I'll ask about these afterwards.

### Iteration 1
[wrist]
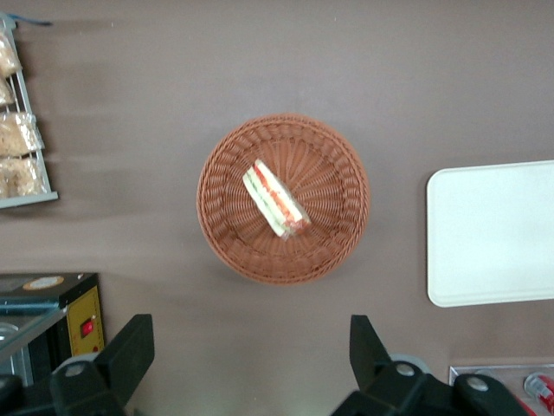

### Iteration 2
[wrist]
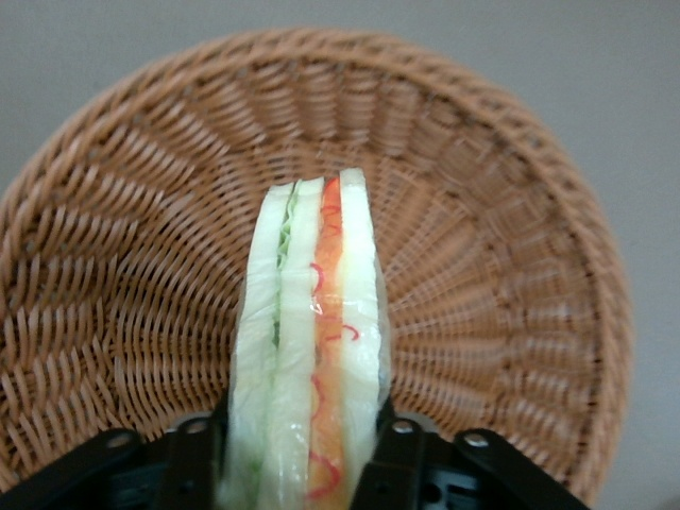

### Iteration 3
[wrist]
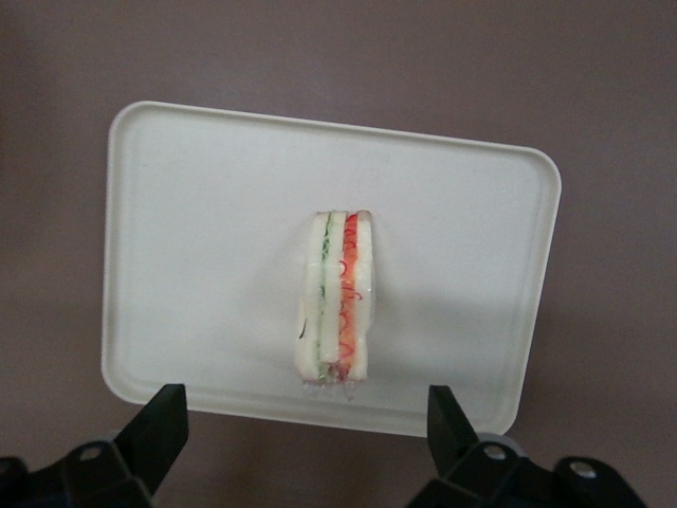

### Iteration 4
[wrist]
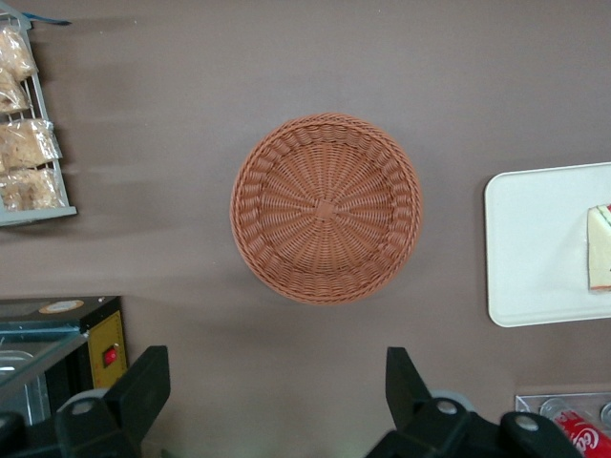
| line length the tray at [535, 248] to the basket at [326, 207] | 361 millimetres |
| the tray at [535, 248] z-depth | 624 millimetres |
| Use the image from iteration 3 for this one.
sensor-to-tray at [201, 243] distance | 350 millimetres |
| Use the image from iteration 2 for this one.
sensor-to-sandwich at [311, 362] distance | 125 millimetres |
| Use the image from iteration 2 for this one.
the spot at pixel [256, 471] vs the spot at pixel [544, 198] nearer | the spot at pixel [256, 471] |
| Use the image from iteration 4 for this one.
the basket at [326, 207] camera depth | 607 millimetres |
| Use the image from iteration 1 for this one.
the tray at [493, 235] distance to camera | 630 millimetres |
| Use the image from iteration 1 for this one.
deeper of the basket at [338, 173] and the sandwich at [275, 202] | the basket |
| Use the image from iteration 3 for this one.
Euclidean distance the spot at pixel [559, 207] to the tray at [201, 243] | 304 millimetres |
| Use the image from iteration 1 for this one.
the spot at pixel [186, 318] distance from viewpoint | 666 millimetres |
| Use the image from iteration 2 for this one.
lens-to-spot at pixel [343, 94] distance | 190 millimetres |
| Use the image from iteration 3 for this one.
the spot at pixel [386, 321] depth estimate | 358 millimetres |
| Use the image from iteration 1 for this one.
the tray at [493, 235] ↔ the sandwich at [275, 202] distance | 431 millimetres |
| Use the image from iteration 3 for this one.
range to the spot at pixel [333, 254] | 297 millimetres |
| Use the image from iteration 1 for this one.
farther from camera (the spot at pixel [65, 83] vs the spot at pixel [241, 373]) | the spot at pixel [241, 373] |
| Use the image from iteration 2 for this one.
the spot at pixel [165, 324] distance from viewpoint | 217 millimetres |
